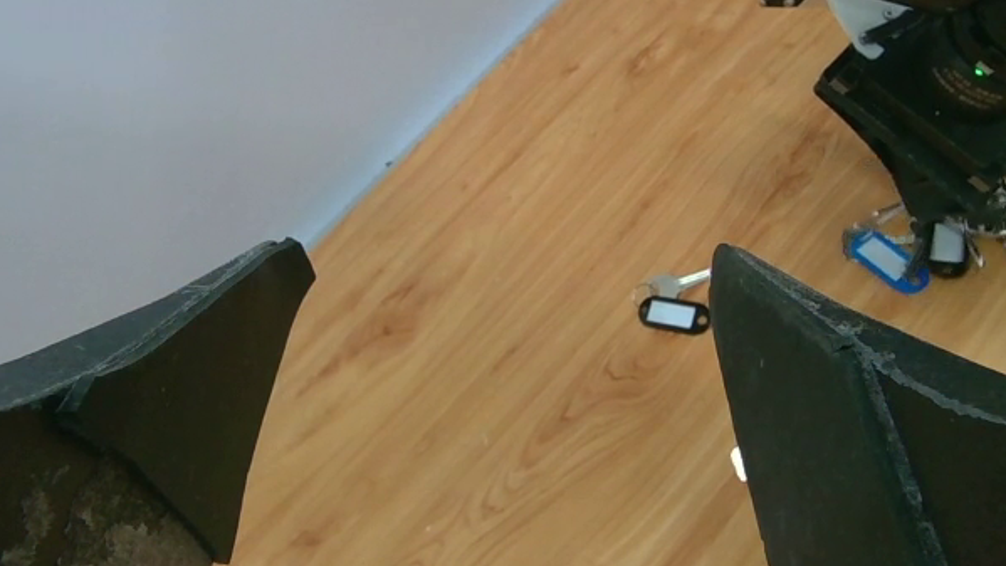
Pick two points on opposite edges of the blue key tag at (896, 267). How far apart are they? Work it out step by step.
Real size: about 4.6 cm
Opposite edges: (857, 239), (924, 288)
Size in pixels = sqrt((924 - 857)^2 + (288 - 239)^2) = 83 px
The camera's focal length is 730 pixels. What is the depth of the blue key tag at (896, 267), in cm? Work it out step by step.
Depth = focal length * real size / size in pixels = 730 * 4.6 / 83 = 40.5 cm
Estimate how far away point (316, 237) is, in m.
0.702
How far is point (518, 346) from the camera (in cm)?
51.4
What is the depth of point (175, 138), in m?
0.612
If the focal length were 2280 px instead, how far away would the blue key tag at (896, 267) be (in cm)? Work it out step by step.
Depth = focal length * real size / size in pixels = 2280 * 4.6 / 83 = 126.4 cm
